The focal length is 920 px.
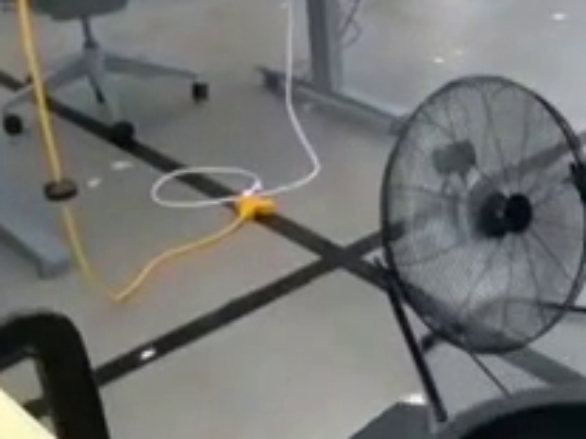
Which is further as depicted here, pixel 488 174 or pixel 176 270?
pixel 176 270

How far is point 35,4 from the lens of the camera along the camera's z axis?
9.169 ft

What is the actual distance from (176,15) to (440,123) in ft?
8.65

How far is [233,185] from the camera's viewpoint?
9.069ft

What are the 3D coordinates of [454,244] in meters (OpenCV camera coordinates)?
(0.321, 0.050, 1.788)

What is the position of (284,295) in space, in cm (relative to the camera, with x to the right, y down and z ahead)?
(-1.2, 18.3, 221.9)

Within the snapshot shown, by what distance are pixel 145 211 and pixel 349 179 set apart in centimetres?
57.4

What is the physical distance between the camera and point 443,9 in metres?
4.08

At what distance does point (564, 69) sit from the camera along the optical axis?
335.4 centimetres

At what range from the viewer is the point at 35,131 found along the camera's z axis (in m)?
3.13

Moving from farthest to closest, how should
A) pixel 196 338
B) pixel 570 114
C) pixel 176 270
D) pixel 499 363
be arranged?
1. pixel 570 114
2. pixel 176 270
3. pixel 196 338
4. pixel 499 363

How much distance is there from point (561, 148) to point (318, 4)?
1393mm

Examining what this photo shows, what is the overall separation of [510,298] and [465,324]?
0.12 meters

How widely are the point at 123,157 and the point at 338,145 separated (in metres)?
0.66

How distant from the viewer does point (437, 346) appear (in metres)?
1.96

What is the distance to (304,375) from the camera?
1949mm

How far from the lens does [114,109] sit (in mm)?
3294

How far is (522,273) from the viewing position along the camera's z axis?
1.83 metres

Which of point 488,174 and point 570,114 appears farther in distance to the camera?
point 570,114

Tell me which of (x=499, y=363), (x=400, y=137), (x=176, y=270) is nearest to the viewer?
(x=400, y=137)

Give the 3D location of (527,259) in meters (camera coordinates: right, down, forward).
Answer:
(0.484, 0.080, 1.837)

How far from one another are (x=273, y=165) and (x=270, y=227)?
380mm

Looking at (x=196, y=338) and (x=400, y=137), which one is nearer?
(x=400, y=137)
